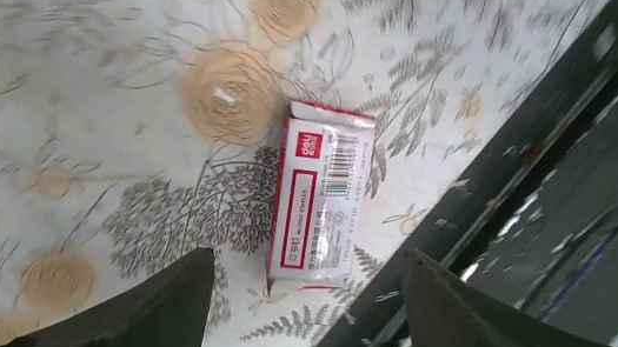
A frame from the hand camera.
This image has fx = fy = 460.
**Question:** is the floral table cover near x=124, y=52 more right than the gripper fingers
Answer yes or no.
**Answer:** no

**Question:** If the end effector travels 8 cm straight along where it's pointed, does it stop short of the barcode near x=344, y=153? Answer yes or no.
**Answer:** no

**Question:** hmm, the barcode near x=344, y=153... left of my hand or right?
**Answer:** right

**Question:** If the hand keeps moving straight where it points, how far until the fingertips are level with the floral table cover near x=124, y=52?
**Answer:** around 7.1 cm

